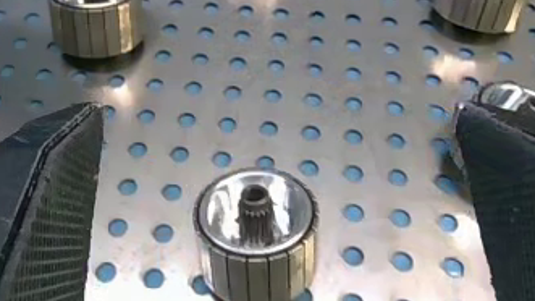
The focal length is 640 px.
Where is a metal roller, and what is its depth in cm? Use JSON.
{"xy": [256, 217], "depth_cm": 18.0}
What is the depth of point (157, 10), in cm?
27.6
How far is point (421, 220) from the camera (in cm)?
20.8
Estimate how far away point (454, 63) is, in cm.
25.4
